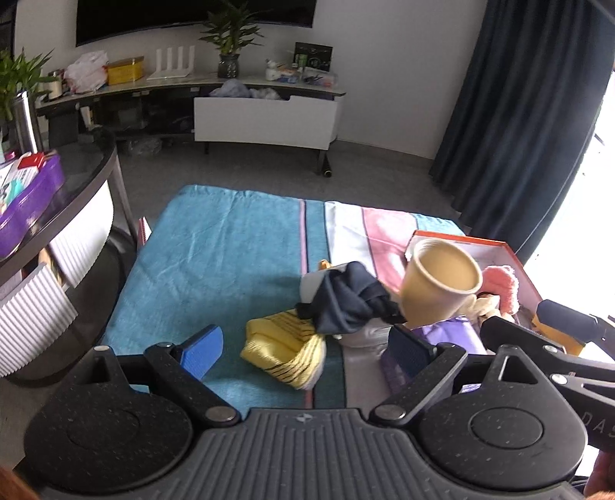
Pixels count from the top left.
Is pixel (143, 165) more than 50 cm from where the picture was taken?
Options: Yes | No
Yes
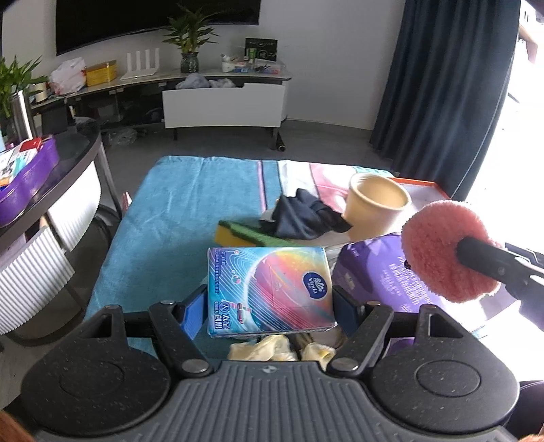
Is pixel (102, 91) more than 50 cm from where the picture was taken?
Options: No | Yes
Yes
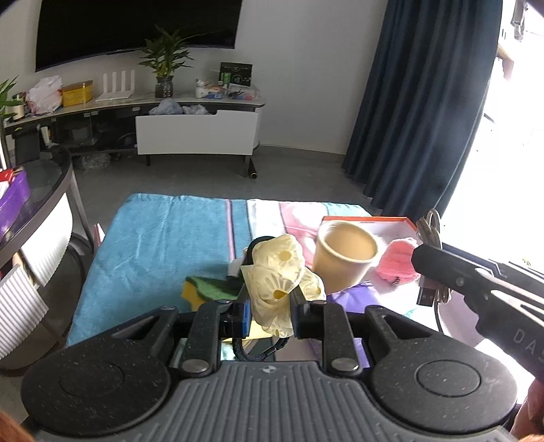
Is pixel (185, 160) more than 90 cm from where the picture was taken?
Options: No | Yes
Yes
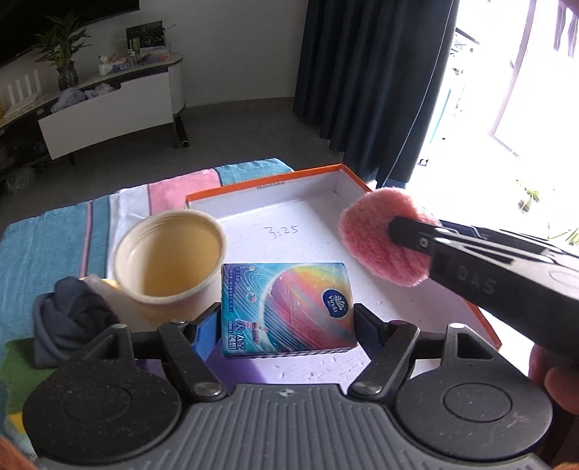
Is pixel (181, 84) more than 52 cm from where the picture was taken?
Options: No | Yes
Yes
